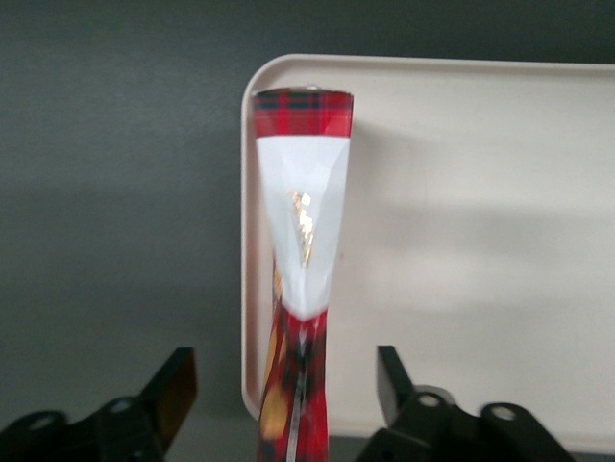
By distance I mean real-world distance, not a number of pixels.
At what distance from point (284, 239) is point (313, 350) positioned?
5.1 cm

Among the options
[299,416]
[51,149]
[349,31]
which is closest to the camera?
[299,416]

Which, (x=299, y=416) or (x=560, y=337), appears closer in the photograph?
(x=299, y=416)

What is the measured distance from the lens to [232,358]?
0.935ft

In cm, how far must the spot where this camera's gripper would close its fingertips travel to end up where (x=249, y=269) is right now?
11.0

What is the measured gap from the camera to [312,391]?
16.8cm

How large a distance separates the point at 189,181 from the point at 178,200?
0.64 inches

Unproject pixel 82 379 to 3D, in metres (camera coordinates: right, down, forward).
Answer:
(-0.182, 0.114, 0.295)

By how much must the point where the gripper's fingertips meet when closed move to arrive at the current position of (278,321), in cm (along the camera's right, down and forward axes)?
(-0.2, -1.4, 0.5)

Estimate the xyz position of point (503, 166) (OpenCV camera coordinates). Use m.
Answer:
(0.128, -0.046, 0.246)

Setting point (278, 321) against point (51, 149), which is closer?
point (278, 321)

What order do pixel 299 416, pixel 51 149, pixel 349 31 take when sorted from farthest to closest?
1. pixel 51 149
2. pixel 349 31
3. pixel 299 416

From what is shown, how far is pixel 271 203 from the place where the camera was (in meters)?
0.16

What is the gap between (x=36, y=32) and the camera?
24.3 centimetres

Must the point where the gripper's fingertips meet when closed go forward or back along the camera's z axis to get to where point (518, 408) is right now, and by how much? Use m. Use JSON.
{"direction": "back", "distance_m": 0.063}

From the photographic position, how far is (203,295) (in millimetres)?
276

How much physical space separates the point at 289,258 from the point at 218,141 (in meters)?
0.13

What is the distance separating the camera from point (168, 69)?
0.801 ft

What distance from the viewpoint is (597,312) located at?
263 millimetres

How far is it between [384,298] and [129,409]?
0.19 m

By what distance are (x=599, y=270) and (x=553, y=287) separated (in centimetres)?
3.1

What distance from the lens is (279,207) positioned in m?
0.15

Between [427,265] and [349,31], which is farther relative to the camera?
[427,265]

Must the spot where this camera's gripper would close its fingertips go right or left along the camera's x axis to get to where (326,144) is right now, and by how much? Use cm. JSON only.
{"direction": "right", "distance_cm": 1.9}

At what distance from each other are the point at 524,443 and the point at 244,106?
0.22 m

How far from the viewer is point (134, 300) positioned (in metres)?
0.28

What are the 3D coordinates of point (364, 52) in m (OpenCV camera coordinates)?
(0.035, -0.117, 0.237)
